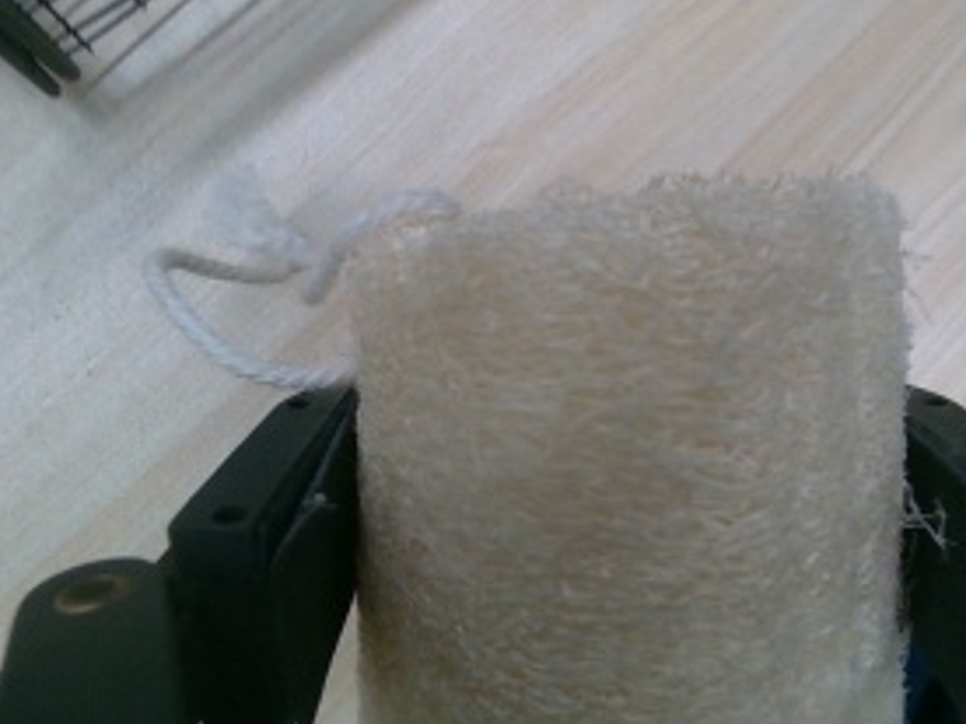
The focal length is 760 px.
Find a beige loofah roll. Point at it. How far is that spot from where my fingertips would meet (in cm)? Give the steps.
Where the fingertips would meet: pixel (600, 432), depth ≈ 11.4 cm
Beige loofah roll: pixel (635, 540), depth ≈ 6.6 cm
Ahead = object depth − fingertip depth = 6.6 − 11.4 = -4.8 cm
Right of the fingertips ≈ -0.1 cm
Down from the fingertips ≈ 0.6 cm
Total distance = √(ahead² + right² + down²) = √((-4.8)² + (-0.1)² + 0.6²) = 4.8 cm
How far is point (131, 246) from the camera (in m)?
0.15
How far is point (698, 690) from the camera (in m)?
0.07
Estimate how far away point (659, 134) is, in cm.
17.4
